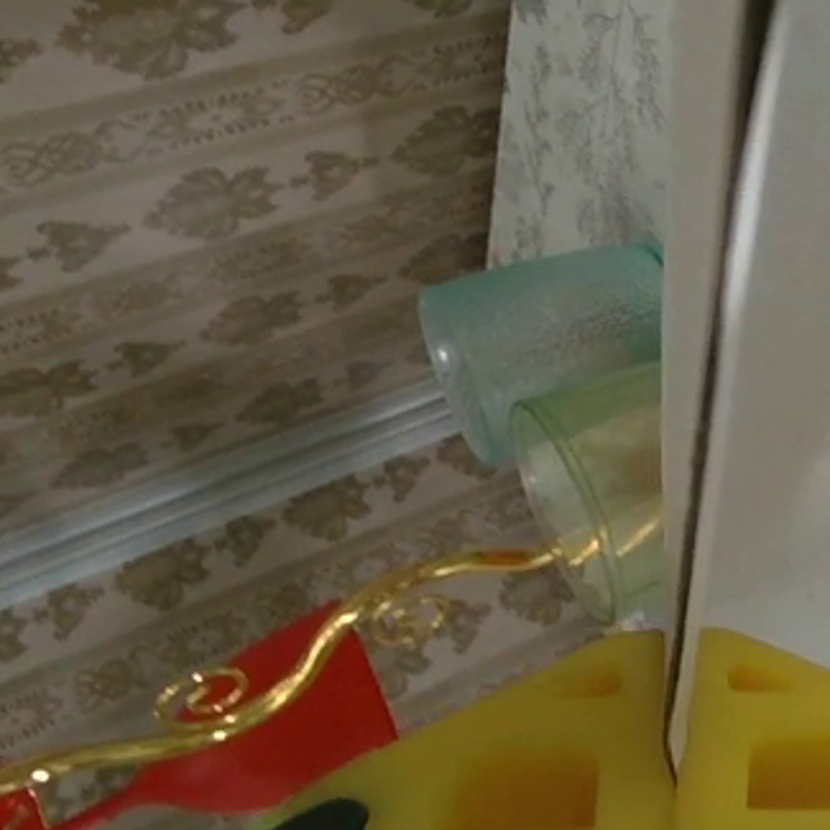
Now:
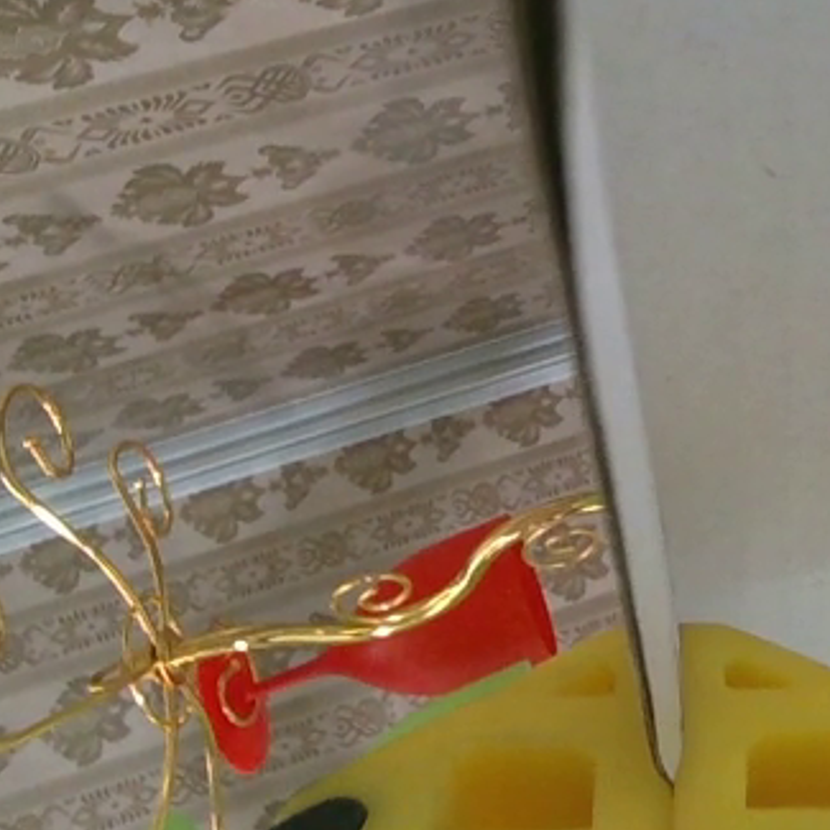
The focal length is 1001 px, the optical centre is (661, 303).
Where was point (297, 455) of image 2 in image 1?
[68, 577]
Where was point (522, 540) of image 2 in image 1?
[365, 618]
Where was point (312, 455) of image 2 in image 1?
[86, 575]
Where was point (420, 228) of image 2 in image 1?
[215, 311]
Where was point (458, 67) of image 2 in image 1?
[264, 135]
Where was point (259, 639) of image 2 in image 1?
[63, 763]
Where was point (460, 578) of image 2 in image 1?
[302, 665]
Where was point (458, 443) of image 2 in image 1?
[257, 544]
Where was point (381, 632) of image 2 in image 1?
[215, 737]
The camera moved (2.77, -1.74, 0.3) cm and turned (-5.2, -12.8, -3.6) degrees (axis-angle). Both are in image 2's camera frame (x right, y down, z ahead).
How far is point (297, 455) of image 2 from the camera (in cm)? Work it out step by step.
Match in image 1: (68, 577)
Lens distortion: too large to triangulate
Depth by eye ≈ 87.3 cm
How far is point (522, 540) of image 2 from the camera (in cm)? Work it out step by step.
Match in image 1: (365, 618)
Lens distortion: small
Corrected for the turn = (365, 618) rotated by (5.2, 12.8, 3.6) degrees = (586, 499)
Parallax in x = 586 - 522 = 64 px
Pixels from centre = 586 - 661 = -75 px
Depth = (focal length · move right - pixels from centre · move ahead) / parallax = (1001 · 2.77 - (-75) · 0.3) / 64 = (2772.77 - (-22.5)) / 64 = 2795.27 / 64 = 43.7 cm
